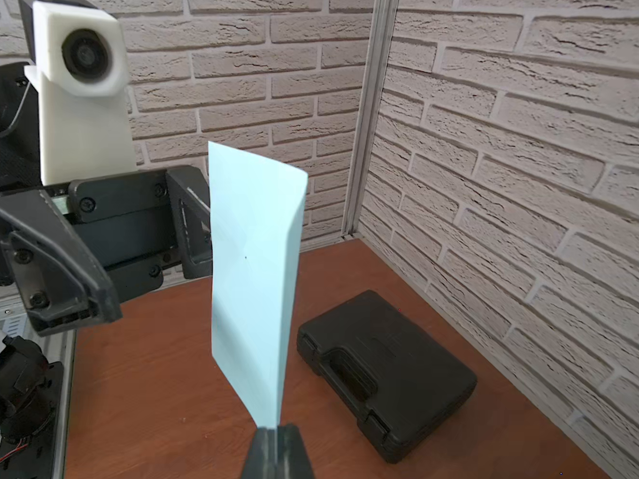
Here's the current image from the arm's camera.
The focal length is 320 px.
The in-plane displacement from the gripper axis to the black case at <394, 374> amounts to 0.17 metres to the right and 0.27 metres down.
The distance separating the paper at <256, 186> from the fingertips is 0.07 metres.
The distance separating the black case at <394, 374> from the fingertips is 0.45 metres.
